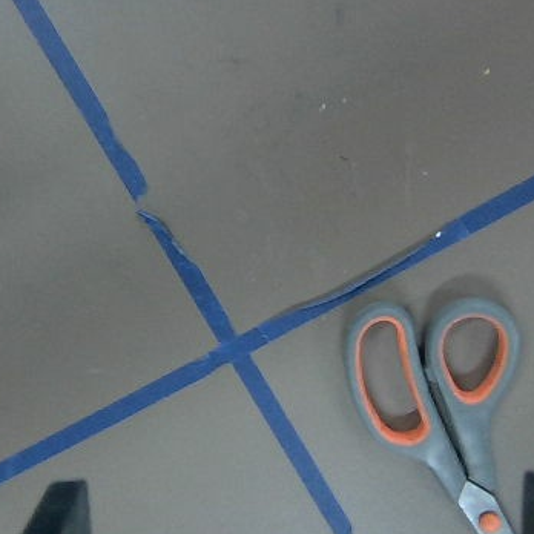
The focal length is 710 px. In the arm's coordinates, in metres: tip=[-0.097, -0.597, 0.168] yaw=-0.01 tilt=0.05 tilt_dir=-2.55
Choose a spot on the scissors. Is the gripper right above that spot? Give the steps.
Scissors: pixel (431, 416)
Going straight down, the gripper lands at: (291, 311)
Error right in the image ≈ 0.062 m
Error up in the image ≈ -0.048 m
Image right, in the arm's axes = (cos(yaw), sin(yaw)) = (cos(-0.01), sin(-0.01)) = (1.000, -0.010)
Image up, in the arm's axes = (-sin(yaw), cos(yaw)) = (0.010, 1.000)
Move = error right * image right + error up * image up = 0.062 * (1.000, -0.010) + (-0.048) * (0.010, 1.000) = (0.062, -0.049) m
Target = tip + move = (-0.097, -0.597) + (0.062, -0.049) = (-0.035, -0.646) m
Distance to move = sqrt(0.062^2 + (-0.049)^2) = 0.079 m
Lined up (within 0.02 m)? 0.079 >= 0.02, so no
